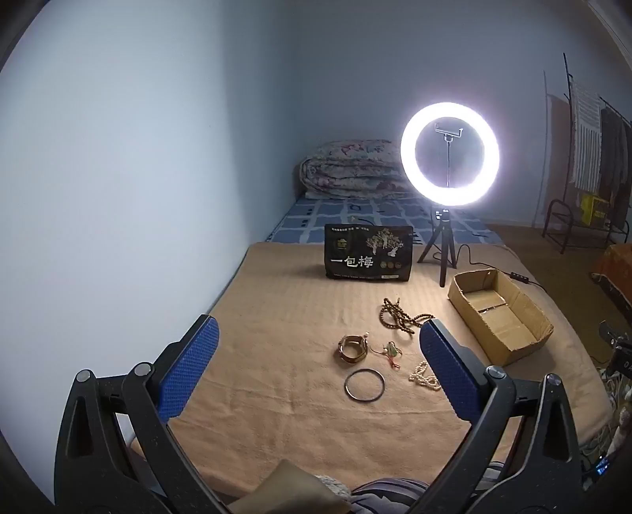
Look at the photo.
<question>Which has more distance from the camera: the folded quilt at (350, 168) or the black snack bag? Tell me briefly.</question>
<answer>I'd go with the folded quilt.</answer>
<question>How long is it, the black snack bag? Tell me briefly.</question>
<answer>23.8 cm end to end.</answer>
<question>Which one is deeper in the image, the empty open cardboard box or the tripod? Tell me briefly.</question>
<answer>Looks like the tripod.</answer>
<question>Need depth of the gold watch from the camera. Tell me briefly.</question>
<answer>Around 45.1 cm.</answer>
<question>will need to grip the black snack bag, how wide is it
Tell me briefly.</question>
<answer>Something like 14.9 cm.</answer>
